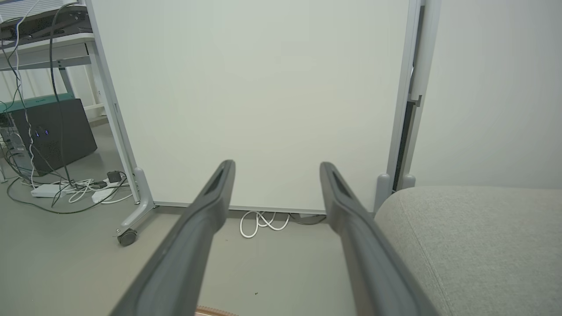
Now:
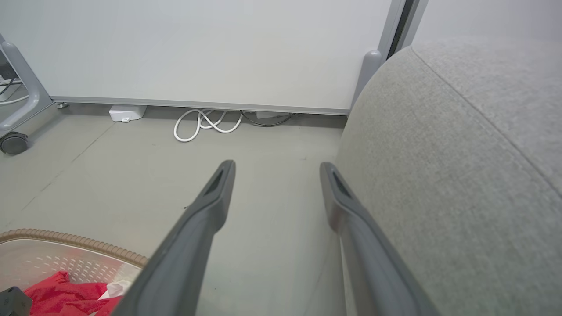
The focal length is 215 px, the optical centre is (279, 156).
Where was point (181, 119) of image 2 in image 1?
[244, 218]
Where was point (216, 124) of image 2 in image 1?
[270, 223]
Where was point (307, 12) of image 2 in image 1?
[335, 154]
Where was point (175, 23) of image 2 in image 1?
[252, 161]
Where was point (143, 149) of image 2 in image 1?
[218, 244]
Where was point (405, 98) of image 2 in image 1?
[394, 231]
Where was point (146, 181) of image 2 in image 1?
[224, 270]
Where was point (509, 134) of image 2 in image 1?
[428, 257]
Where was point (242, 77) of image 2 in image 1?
[292, 191]
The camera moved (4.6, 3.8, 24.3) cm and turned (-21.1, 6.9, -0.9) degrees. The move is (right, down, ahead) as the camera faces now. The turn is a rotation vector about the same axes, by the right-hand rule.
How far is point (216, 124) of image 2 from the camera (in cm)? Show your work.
Match in image 1: (270, 223)
Lens distortion: small
Without the rotation = (270, 223) rotated by (21.1, -6.9, 0.9) degrees = (244, 142)
Disparity in x = 244 - 216 = 28 px
Pixels from centre = 244 - 279 = -35 px
Depth = (focal length · move right - pixels from centre · move ahead) / disparity = (215 · 4.6 - (-35) · 24.3) / 28 = (989 - (-850.5)) / 28 = 1839.5 / 28 = 65.7 cm
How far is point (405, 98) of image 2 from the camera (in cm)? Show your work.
Match in image 1: (394, 231)
Lens distortion: small
Without the rotation = (394, 231) rotated by (21.1, -6.9, 0.9) degrees = (357, 149)
Disparity in y = 149 - 98 = 51 px
Pixels from centre = 149 - 156 = -7 px
Depth = (focal length · move down - pixels from centre · move ahead) / disparity = (215 · 3.8 - (-7) · 24.3) / 51 = (817 - (-170.1)) / 51 = 987.1 / 51 = 19.4 cm
